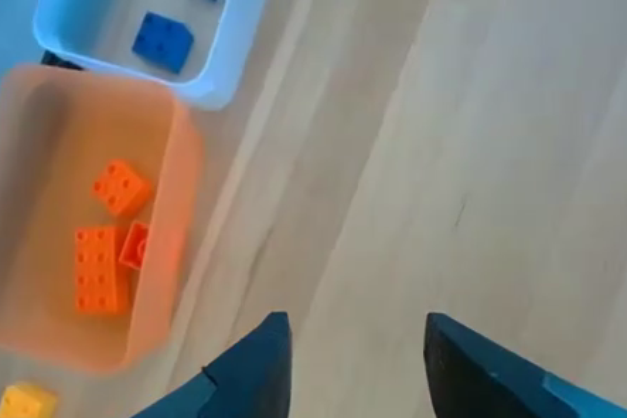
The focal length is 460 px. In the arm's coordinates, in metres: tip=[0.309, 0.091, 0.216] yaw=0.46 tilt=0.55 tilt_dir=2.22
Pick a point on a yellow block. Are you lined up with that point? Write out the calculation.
Yellow block: at (24, 404)
Spot straight below the gripper: (365, 345)
Offset right in the image ≈ -0.263 m
Offset up in the image ≈ -0.044 m
Image right, in the arm's axes = (cos(yaw), sin(yaw)) = (cos(0.46), sin(0.46)) = (0.896, 0.444)
Image up, in the arm's axes = (-sin(yaw), cos(yaw)) = (-0.444, 0.896)
Move = offset right × image right + offset up × image up = -0.263 × (0.896, 0.444) + (-0.044) × (-0.444, 0.896) = (-0.216, -0.156) m
New position = tip + move = (0.309, 0.091) + (-0.216, -0.156) = (0.093, -0.065) m
Distance to move = √((-0.216)² + (-0.156)²) = 0.266 m
Lined up (within 0.02 m)? 0.266 ≥ 0.02, so no
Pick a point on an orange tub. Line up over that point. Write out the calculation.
Orange tub: at (70, 213)
Spot straight below the gripper: (365, 345)
Offset right in the image ≈ -0.232 m
Offset up in the image ≈ 0.105 m
Image right, in the arm's axes = (cos(yaw), sin(yaw)) = (cos(0.46), sin(0.46)) = (0.896, 0.444)
Image up, in the arm's axes = (-sin(yaw), cos(yaw)) = (-0.444, 0.896)
Move = offset right × image right + offset up × image up = -0.232 × (0.896, 0.444) + 0.105 × (-0.444, 0.896) = (-0.254, -0.009) m
New position = tip + move = (0.309, 0.091) + (-0.254, -0.009) = (0.055, 0.082) m
Distance to move = √((-0.254)² + (-0.009)²) = 0.254 m
Lined up before the move (within 0.02 m)? 0.254 ≥ 0.02, so no
